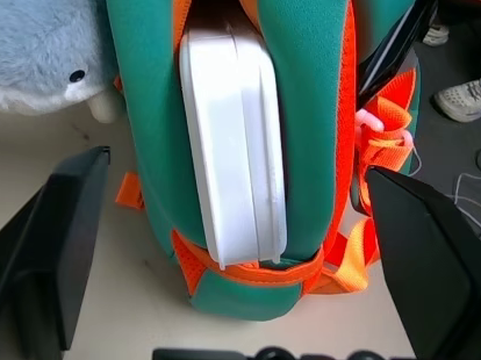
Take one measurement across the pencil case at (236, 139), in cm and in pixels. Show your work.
True size ≈ 9.5 cm
Opposite edges: (215, 1), (256, 262)
Apparent size = √((256 − 215)² + (262 − 1)²) = 264 px
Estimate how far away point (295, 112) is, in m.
0.150
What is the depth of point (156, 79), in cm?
14.9
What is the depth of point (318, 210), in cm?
17.6
